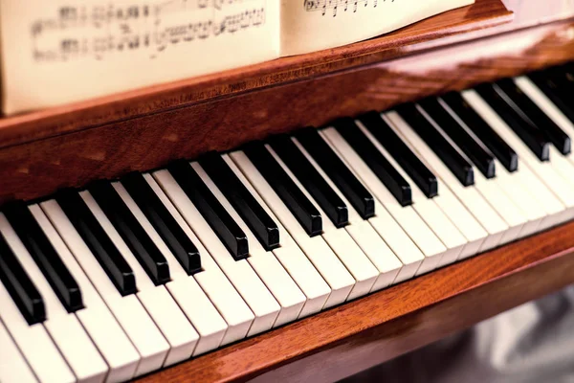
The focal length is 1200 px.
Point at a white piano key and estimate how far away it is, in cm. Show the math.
Pixel: (113, 298)
Edge pixels: (46, 202), (161, 365)
Span in pixels = √((161 - 46)² + (365 - 202)²) = 199 px
True span ≈ 12.9 cm
Distance = focal length · true span / span in pixels = 1200 · 12.9 / 199 = 77.8 cm
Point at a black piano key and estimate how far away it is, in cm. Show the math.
Pixel: (98, 240)
Edge pixels: (62, 191), (134, 293)
Span in pixels = √((134 - 62)² + (293 - 191)²) = 125 px
True span ≈ 8.4 cm
Distance = focal length · true span / span in pixels = 1200 · 8.4 / 125 = 80.6 cm
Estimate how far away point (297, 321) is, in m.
0.832
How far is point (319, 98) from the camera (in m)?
0.929
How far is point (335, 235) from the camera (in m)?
0.867
